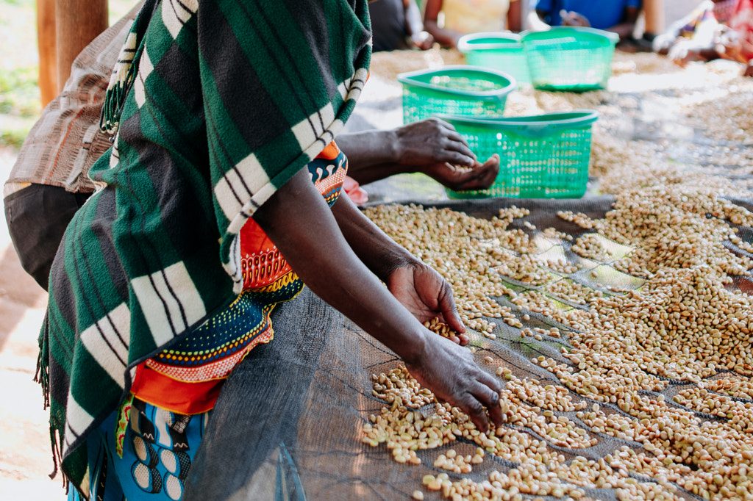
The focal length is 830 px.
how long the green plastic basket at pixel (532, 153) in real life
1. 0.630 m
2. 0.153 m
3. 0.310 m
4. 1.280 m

3. 0.310 m

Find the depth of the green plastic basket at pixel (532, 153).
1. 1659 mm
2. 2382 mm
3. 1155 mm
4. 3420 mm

1. 1659 mm

